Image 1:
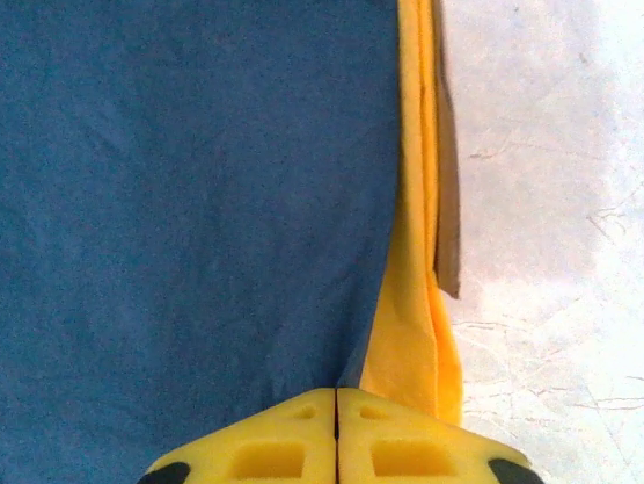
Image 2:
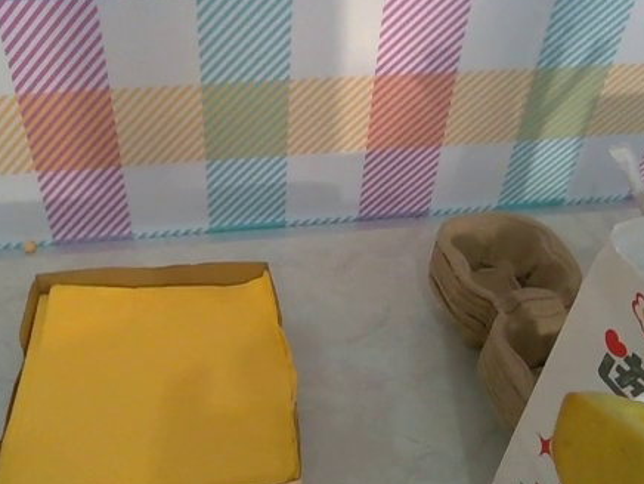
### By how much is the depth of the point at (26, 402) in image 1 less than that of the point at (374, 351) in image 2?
15.9 in

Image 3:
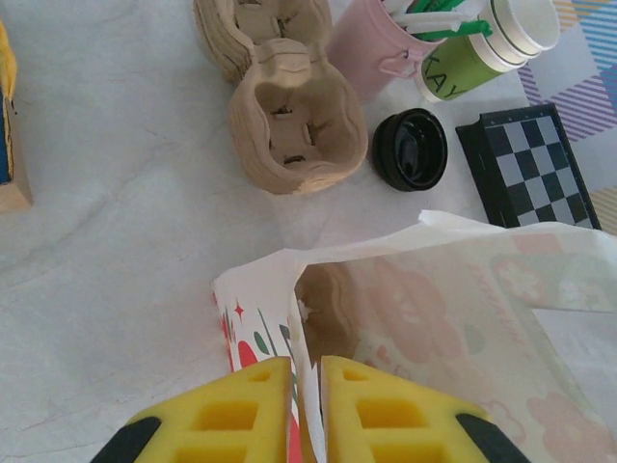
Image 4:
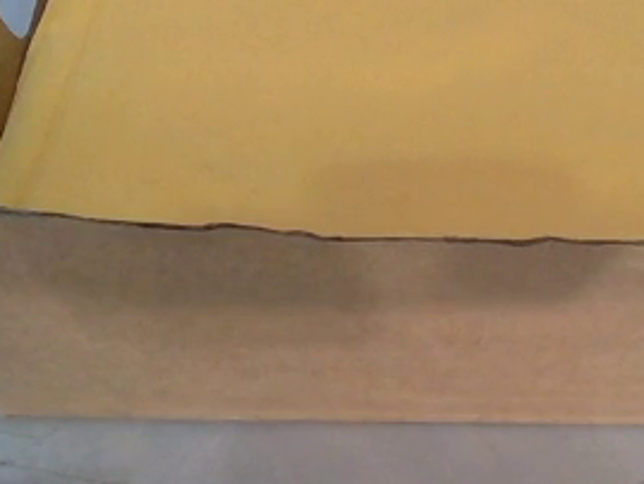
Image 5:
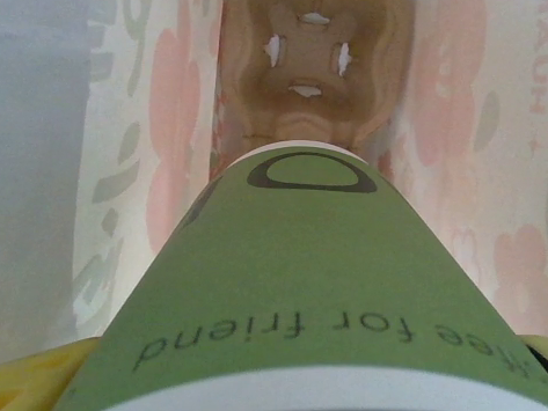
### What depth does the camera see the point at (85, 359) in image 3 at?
10.9 in

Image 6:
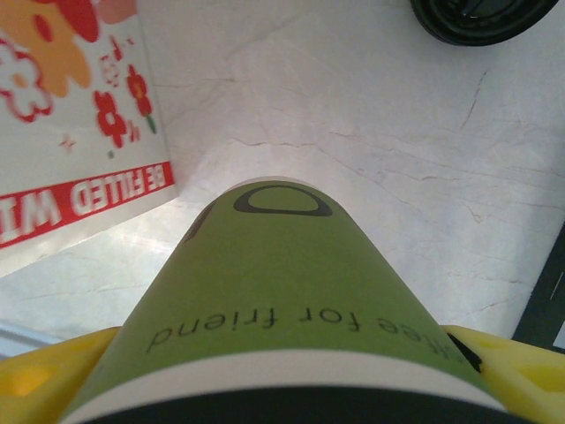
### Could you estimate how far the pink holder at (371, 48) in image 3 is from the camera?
14.4 in

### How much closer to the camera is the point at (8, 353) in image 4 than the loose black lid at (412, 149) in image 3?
11.3 in

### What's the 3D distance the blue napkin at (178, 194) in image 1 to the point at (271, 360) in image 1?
2.0 in

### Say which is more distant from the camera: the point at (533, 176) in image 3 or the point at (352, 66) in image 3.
the point at (533, 176) in image 3

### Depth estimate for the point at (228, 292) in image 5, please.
2.6 in

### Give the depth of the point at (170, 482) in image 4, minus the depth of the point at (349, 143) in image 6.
-4.7 in

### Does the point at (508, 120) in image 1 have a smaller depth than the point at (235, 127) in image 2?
yes

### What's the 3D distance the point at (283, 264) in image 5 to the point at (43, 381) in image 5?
1.7 in

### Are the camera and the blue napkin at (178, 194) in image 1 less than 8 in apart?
yes

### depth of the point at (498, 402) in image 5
1.9 in

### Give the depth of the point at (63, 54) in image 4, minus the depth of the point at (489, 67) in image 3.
-9.5 in

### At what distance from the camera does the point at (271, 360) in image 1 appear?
4.7 in

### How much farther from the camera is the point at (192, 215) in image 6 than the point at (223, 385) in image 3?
9.1 in

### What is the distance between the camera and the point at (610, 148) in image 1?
4.6 in

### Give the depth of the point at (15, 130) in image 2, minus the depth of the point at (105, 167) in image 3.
8.8 in

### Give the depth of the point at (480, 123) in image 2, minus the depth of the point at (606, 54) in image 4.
18.6 in

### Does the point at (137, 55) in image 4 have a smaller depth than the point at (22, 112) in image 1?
no

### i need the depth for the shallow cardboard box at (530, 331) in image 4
5.2 in

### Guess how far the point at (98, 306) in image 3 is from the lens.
11.4 in

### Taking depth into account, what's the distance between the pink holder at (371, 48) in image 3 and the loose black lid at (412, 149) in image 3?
4.8 in

